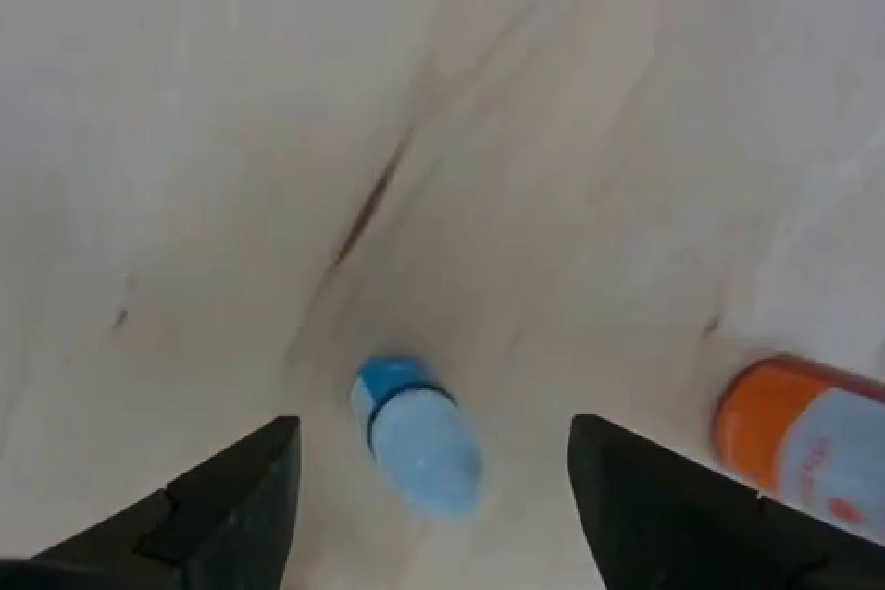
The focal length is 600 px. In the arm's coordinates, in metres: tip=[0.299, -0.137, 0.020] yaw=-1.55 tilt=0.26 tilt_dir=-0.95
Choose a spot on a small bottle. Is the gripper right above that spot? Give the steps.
Small bottle: pixel (417, 431)
Going straight down, the gripper lands at: (417, 444)
Error right in the picture ~ 0.000 m
Error up in the picture ~ 0.003 m
Picture right, in the arm's axes = (cos(yaw), sin(yaw)) = (cos(-1.55), sin(-1.55)) = (0.021, -1.000)
Picture up, in the arm's axes = (-sin(yaw), cos(yaw)) = (1.000, 0.021)
Move = error right * picture right + error up * picture up = 0.000 * (0.021, -1.000) + 0.003 * (1.000, 0.021) = (0.003, 0.000) m
New position = tip + move = (0.299, -0.137) + (0.003, 0.000) = (0.302, -0.137) m
Length of the move = sqrt(0.003**2 + 0.000**2) = 0.003 m
Lined up (within 0.02 m)? 0.003 < 0.02, so yes
